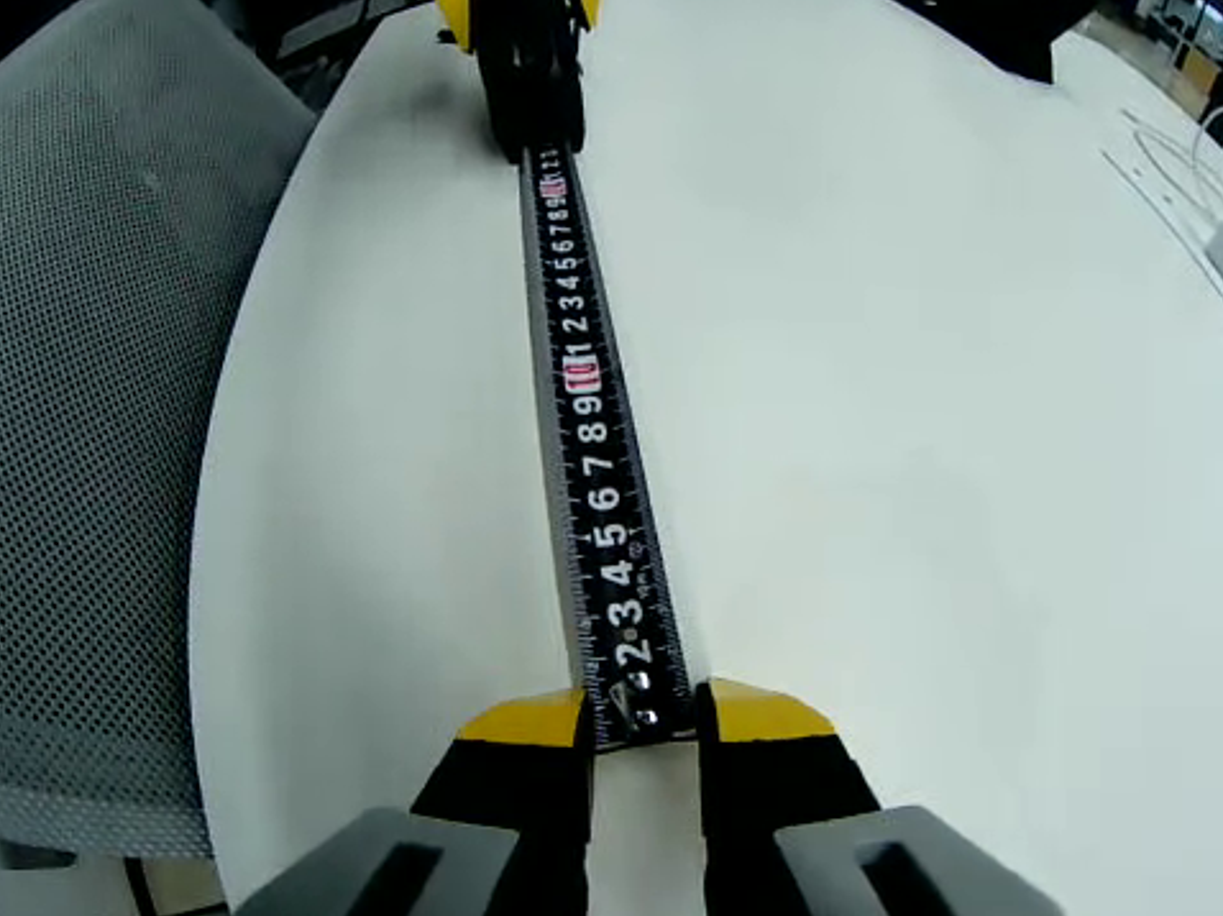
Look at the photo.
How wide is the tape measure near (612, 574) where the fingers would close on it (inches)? 1.0 inches
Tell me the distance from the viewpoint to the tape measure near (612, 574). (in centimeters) 13.5 centimeters
